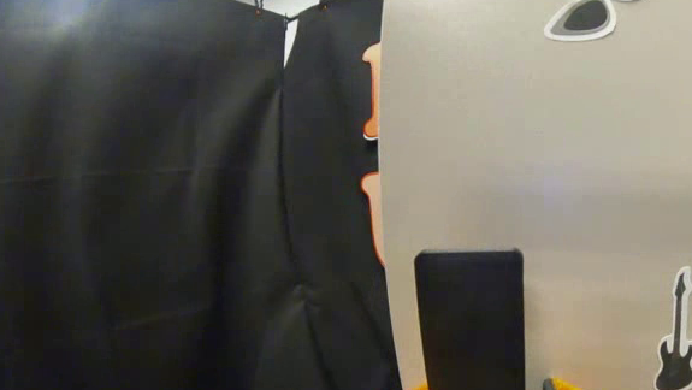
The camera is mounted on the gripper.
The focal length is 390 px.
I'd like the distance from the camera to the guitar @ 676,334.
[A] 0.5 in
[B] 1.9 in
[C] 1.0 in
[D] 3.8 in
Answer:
D
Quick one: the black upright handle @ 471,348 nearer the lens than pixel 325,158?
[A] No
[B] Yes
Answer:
B
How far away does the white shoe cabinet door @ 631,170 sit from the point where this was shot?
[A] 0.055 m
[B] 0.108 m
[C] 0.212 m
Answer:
B
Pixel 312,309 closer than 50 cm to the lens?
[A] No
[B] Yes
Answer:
A
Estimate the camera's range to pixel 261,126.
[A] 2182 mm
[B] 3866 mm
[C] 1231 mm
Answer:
C
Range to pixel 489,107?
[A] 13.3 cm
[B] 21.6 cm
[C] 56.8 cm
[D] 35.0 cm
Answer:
A
